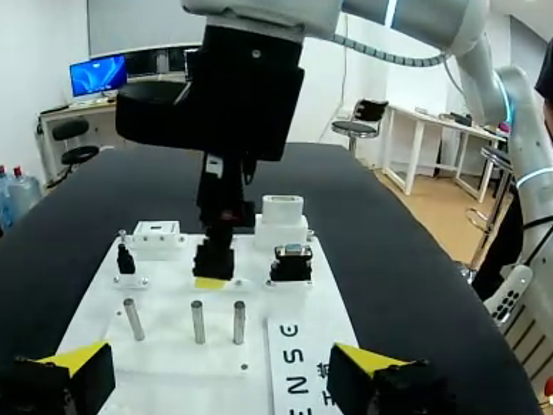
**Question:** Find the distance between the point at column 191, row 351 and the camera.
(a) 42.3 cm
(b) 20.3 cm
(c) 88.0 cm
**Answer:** b

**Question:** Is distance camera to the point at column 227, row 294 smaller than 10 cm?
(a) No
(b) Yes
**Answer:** a

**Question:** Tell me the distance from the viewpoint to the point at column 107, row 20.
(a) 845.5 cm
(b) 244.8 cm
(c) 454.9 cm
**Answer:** b

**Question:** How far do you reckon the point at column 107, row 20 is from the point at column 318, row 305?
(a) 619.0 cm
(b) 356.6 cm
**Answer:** b

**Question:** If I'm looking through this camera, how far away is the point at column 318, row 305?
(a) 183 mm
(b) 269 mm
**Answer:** b

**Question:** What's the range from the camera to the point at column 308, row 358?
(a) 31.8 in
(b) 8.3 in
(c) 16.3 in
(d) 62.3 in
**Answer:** b

